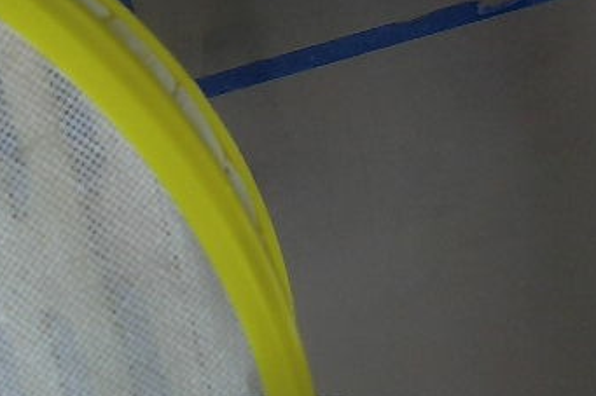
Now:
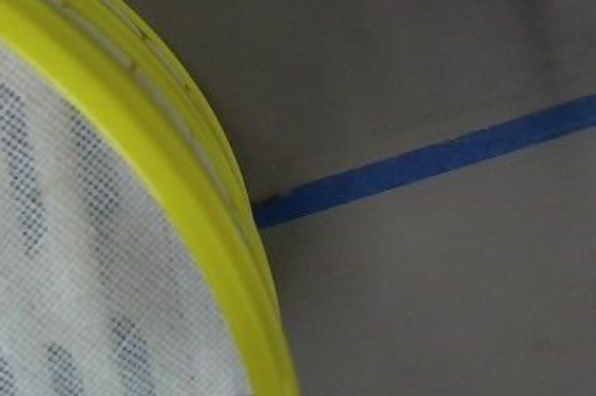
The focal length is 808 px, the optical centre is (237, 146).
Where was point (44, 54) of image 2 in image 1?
moved
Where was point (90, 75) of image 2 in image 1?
moved
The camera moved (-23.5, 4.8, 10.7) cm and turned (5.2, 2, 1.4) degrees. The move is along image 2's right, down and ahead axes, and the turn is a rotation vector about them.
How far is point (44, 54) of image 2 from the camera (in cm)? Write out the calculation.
Match in image 1: it moved, so can't triangulate
Depth ≈ 11.2 cm
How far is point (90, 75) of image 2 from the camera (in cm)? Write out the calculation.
Match in image 1: it moved, so can't triangulate
Depth ≈ 11.4 cm
